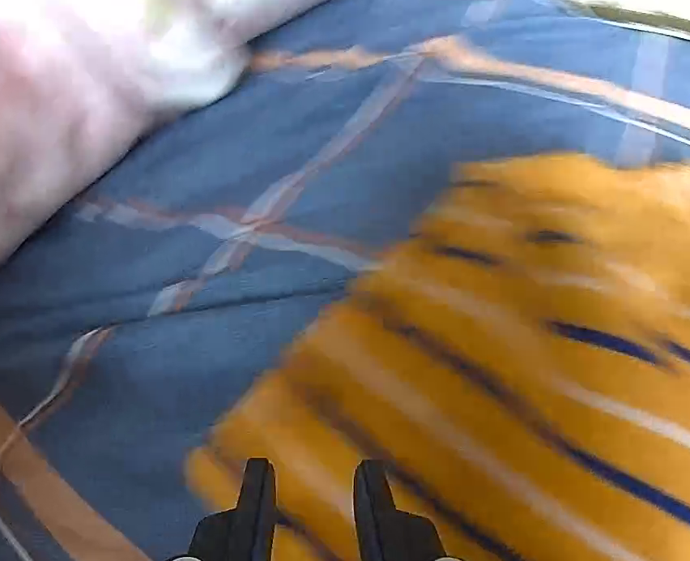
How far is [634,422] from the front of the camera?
0.15 meters

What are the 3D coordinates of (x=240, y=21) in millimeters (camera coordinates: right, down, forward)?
(-92, -246, 418)

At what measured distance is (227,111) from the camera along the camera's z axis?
1.266ft

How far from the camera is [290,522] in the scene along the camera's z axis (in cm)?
16.2

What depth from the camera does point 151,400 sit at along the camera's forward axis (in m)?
0.22

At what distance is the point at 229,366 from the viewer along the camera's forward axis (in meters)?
0.23

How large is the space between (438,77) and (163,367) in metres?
0.29

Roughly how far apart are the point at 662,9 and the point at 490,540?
0.49 metres

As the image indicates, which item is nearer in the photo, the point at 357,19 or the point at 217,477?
the point at 217,477

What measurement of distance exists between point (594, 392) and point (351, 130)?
0.795ft

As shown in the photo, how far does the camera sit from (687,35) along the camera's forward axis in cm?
36.3

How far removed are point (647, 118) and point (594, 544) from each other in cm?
30.7

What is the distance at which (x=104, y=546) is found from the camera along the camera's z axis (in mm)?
178

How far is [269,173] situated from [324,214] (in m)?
0.06

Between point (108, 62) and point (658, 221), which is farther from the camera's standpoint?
point (108, 62)

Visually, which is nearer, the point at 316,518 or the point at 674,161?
the point at 316,518

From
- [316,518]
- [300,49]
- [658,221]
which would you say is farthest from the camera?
[300,49]

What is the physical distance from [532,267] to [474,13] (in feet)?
1.23

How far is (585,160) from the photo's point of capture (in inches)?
10.18

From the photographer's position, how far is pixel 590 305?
0.587ft

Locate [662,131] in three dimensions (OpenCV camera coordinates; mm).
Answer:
(227, -113, 295)

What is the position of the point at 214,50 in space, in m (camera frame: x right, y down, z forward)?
(-0.101, -0.188, 0.364)

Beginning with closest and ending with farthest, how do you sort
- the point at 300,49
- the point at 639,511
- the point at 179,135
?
1. the point at 639,511
2. the point at 179,135
3. the point at 300,49
